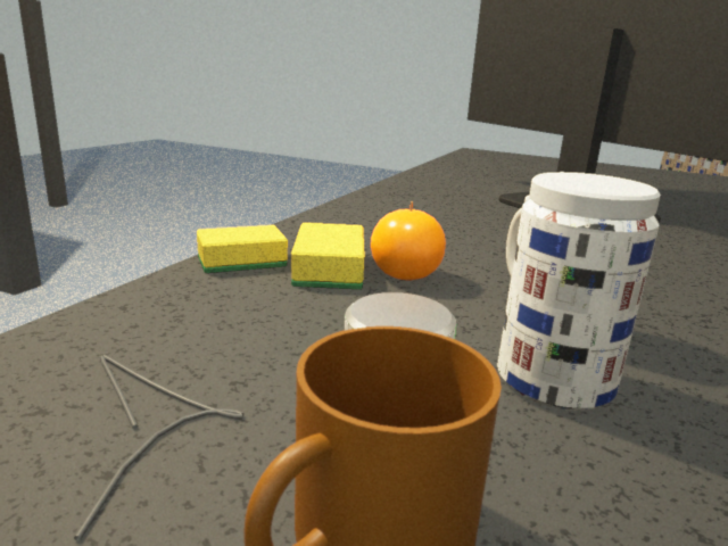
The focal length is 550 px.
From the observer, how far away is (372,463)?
0.679 feet

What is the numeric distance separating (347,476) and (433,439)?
0.124ft

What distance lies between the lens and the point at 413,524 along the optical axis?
0.216 metres

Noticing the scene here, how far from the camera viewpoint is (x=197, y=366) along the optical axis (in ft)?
1.310

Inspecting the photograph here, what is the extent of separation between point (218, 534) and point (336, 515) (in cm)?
7.3

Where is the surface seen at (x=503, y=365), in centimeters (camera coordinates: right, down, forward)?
(10.0, 6.6, 39.5)

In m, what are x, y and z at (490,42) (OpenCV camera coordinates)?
(0.237, -0.431, 1.035)

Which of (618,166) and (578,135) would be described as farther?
(618,166)

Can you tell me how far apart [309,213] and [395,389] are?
561mm

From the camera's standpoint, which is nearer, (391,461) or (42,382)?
(391,461)

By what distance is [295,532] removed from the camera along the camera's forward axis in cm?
26.3

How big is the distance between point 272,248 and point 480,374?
374 mm

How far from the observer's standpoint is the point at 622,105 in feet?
2.726

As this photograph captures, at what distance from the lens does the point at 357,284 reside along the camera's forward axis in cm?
55.1

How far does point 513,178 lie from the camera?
1199 millimetres

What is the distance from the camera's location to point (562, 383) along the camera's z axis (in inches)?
14.21

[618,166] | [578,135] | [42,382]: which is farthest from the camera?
[618,166]

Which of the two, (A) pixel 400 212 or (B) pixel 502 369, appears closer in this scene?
(B) pixel 502 369

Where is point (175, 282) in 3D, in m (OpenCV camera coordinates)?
(-0.185, 0.010, 0.545)

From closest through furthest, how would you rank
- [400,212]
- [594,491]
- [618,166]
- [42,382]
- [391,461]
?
[391,461]
[594,491]
[42,382]
[400,212]
[618,166]

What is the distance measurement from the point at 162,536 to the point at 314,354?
110mm

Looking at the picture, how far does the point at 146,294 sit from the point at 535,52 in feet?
2.536

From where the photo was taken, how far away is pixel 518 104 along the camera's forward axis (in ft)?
3.281
